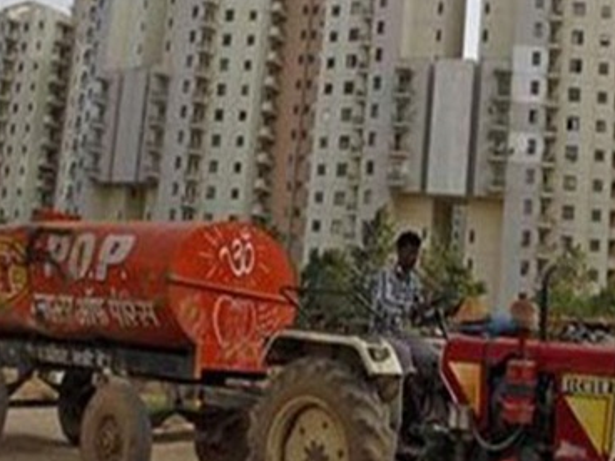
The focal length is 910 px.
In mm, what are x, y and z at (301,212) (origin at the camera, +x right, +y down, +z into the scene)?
(-454, -1464, 76915)

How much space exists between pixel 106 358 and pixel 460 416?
4203 mm

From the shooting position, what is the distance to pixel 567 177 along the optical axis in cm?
6473

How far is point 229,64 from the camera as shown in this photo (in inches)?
3155

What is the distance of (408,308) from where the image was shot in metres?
7.11

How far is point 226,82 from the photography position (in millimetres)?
80011

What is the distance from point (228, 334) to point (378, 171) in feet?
198

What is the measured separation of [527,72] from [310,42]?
2244 centimetres

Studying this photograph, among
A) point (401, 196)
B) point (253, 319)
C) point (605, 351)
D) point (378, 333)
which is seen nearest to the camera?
point (605, 351)

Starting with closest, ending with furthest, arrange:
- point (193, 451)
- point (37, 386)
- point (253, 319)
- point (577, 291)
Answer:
point (253, 319), point (193, 451), point (37, 386), point (577, 291)

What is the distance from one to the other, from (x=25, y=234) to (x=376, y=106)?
200 ft

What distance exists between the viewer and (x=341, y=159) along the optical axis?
72.0 m

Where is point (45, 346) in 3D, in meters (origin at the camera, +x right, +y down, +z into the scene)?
(-2.74, 1.23, 9.93)

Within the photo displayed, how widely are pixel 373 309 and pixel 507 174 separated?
59332 mm

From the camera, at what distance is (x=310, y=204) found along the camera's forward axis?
72.9 metres

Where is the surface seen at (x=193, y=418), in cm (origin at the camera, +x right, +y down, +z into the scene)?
(-109, 180, 883)

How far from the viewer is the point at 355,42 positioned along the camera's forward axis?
2872 inches

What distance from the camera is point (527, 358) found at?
5877 mm

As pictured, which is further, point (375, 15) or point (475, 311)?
point (375, 15)

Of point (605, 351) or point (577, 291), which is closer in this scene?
point (605, 351)

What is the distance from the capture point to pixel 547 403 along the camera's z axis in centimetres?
576

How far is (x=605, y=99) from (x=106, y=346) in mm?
62258

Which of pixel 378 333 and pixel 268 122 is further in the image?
pixel 268 122
